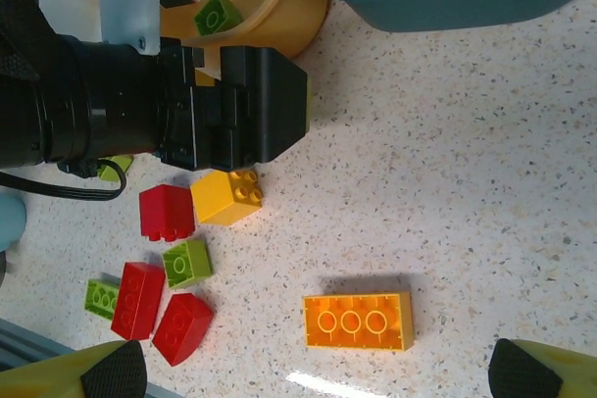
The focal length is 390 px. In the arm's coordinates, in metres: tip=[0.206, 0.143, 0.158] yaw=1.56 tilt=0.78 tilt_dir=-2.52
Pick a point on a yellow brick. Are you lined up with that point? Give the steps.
Yellow brick: at (225, 197)
Where the gripper would land if lowered straight down: (449, 307)
Error right in the picture ≈ -0.143 m
Error up in the picture ≈ 0.075 m
Picture right, in the arm's axes = (cos(yaw), sin(yaw)) = (cos(1.56), sin(1.56)) = (0.011, 1.000)
Picture up, in the arm's axes = (-sin(yaw), cos(yaw)) = (-1.000, 0.011)
Move = error right · picture right + error up · picture up = -0.143 · (0.011, 1.000) + 0.075 · (-1.000, 0.011) = (-0.077, -0.142) m
New position = tip + move = (0.206, 0.143) + (-0.077, -0.142) = (0.129, 0.001) m
Distance to move = √((-0.077)² + (-0.142)²) = 0.162 m
Lined up (within 0.02 m)? 0.162 ≥ 0.02, so no
